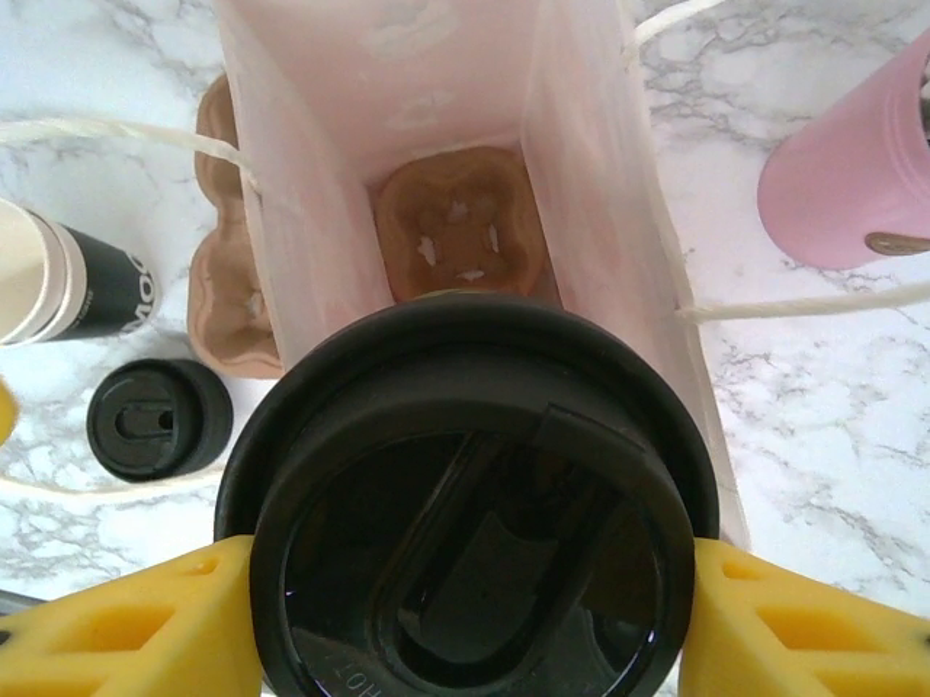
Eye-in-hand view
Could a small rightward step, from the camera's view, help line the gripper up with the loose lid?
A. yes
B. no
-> B. no
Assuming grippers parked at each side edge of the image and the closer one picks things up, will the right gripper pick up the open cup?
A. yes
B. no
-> B. no
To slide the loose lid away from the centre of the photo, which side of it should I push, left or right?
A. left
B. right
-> B. right
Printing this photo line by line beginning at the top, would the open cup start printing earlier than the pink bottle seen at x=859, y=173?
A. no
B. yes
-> A. no
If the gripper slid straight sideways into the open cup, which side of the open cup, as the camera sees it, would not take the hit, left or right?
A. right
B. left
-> B. left
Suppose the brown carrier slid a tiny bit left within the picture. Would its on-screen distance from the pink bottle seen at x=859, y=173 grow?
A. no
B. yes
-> B. yes
